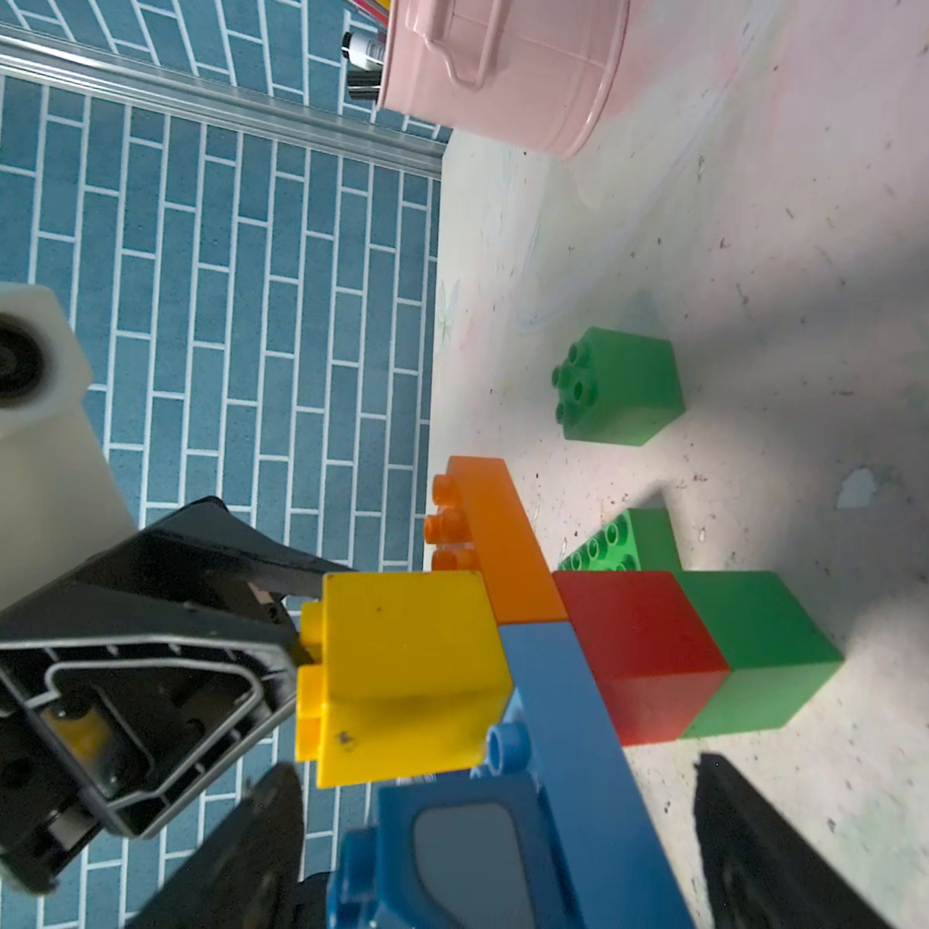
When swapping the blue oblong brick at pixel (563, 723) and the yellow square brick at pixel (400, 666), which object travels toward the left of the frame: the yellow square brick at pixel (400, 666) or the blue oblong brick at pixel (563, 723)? the blue oblong brick
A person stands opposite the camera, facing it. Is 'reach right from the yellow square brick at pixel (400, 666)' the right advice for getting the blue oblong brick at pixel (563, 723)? no
